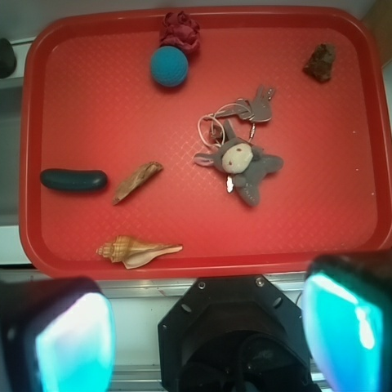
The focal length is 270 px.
Can you estimate how wide the rock at (320,62) actually is? Use centimeters. Just the number. -> 2.9
What is the depth value of the rock at (320,62)? Use centimeters. Just the number. -> 29.0
